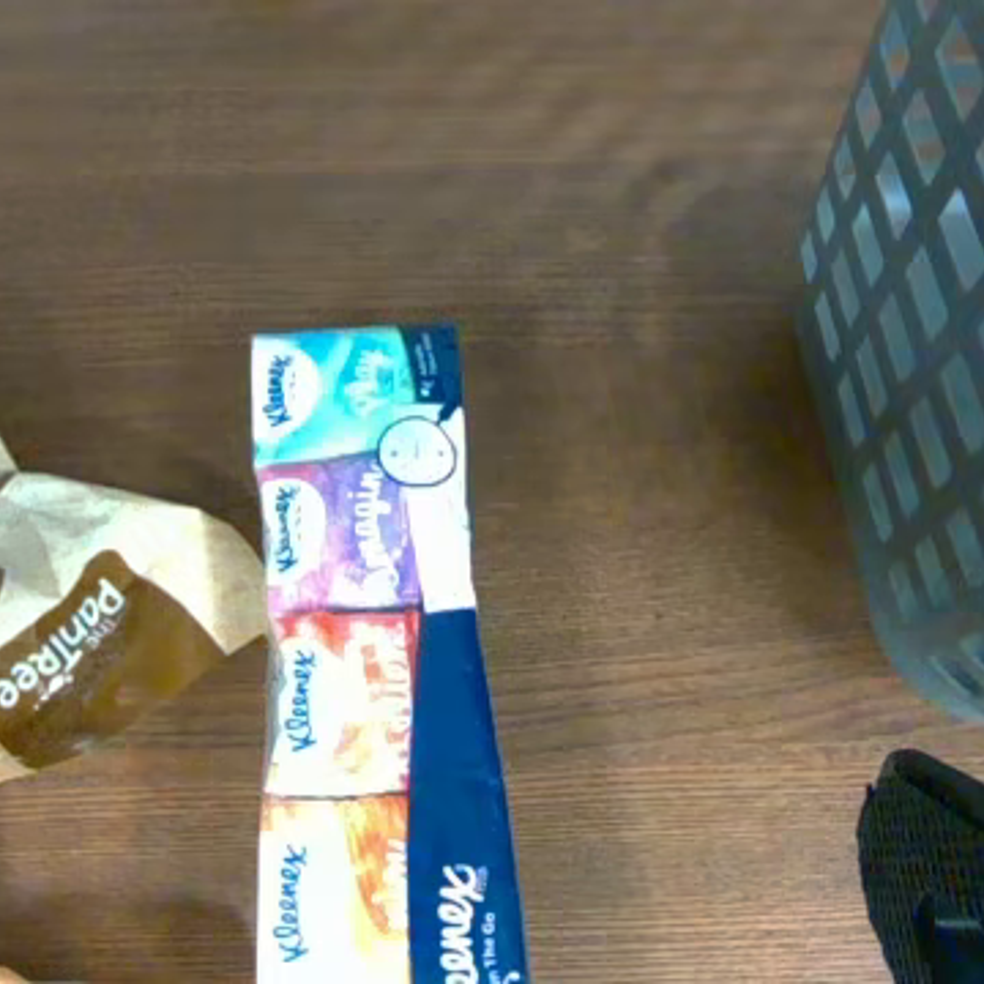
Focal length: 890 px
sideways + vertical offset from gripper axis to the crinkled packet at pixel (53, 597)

Left by 12.5 centimetres, then down by 8.6 centimetres

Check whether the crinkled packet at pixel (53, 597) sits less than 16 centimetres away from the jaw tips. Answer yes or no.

No

